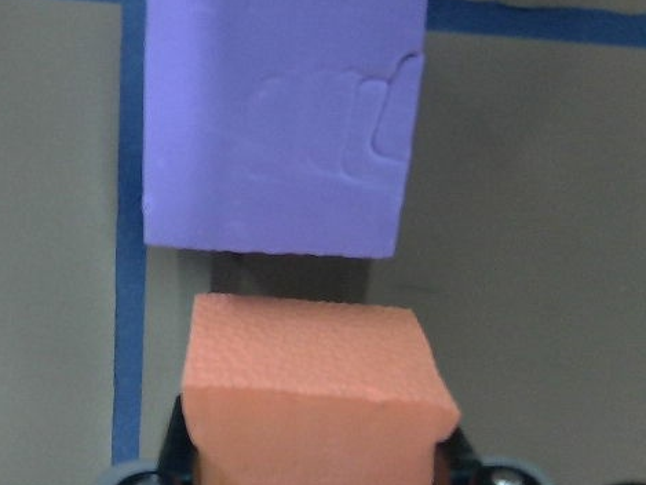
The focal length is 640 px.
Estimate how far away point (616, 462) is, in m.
0.235
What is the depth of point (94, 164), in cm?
20.5
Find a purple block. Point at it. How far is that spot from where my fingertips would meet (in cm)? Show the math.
Where the fingertips would meet: at (309, 424), depth ≈ 15.9 cm
Purple block: at (280, 110), depth ≈ 14.3 cm
Ahead = object depth − fingertip depth = 14.3 − 15.9 = -1.6 cm
Right of the fingertips ≈ -0.8 cm
Down from the fingertips ≈ -7.4 cm
Distance = √(ahead² + right² + down²) = √((-1.6)² + (-0.8)² + (-7.4)²) = 7.6 cm
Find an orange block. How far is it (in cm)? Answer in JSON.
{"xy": [316, 423], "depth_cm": 13.5}
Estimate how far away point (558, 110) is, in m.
0.201
